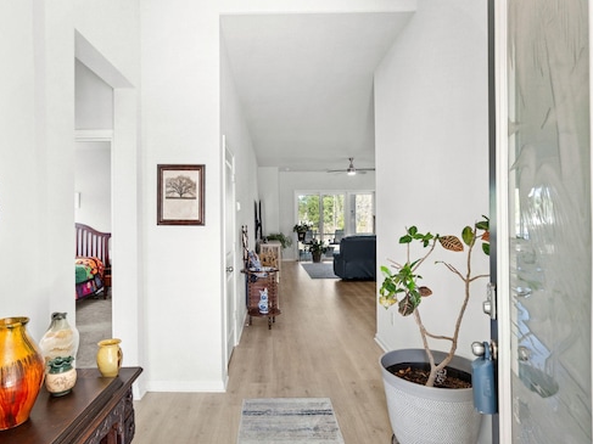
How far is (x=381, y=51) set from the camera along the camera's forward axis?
3.55 metres

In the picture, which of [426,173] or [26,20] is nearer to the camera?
[26,20]

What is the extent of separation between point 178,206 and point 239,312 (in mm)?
1708

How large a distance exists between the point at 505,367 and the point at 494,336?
100 mm

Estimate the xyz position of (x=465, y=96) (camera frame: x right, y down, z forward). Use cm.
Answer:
(91, -68, 214)

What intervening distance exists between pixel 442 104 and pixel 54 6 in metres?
2.14

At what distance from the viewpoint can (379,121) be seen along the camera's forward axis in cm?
384

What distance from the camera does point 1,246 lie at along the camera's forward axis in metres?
1.28

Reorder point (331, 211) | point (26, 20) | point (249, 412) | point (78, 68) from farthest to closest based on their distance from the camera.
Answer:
point (331, 211) → point (78, 68) → point (249, 412) → point (26, 20)

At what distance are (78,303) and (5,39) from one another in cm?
483

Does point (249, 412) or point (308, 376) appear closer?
point (249, 412)

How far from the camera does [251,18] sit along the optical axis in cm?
287

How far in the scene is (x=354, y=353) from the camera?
3.58 metres

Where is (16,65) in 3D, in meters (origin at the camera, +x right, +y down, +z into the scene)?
(-1.08, -0.60, 1.37)

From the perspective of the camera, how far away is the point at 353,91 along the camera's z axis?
4623mm

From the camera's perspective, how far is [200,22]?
2.77 m

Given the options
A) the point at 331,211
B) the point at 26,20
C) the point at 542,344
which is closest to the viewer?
the point at 542,344

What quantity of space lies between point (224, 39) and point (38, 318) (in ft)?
8.60

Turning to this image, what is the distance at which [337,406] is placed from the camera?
2.56 meters

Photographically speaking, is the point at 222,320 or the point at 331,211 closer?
the point at 222,320

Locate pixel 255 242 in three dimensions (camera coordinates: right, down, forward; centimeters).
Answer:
(-90, 44, 802)

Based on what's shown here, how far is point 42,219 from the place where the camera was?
1486 mm

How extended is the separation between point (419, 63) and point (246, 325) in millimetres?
3255
